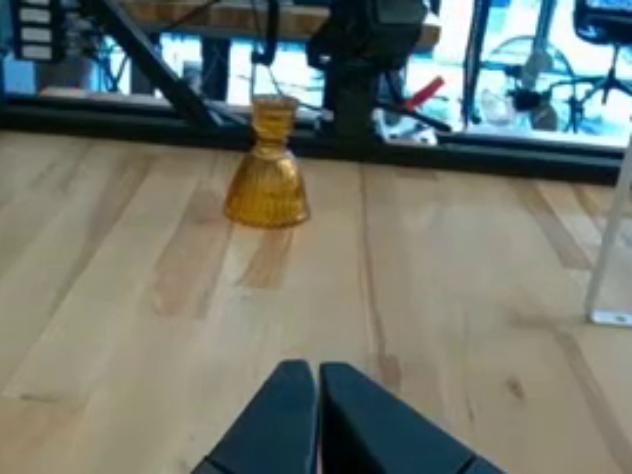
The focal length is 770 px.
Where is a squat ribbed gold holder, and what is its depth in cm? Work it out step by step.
Position in the image: (266, 198)
Edge pixels: (267, 97), (267, 228)
Apparent size = 228 - 97 = 131 px
Physical size ≈ 9.9 cm
Distance = focal length × physical size / apparent size = 770 × 9.9 / 131 = 58.2 cm
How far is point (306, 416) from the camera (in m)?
0.086
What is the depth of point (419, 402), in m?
0.389
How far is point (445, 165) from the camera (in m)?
0.735
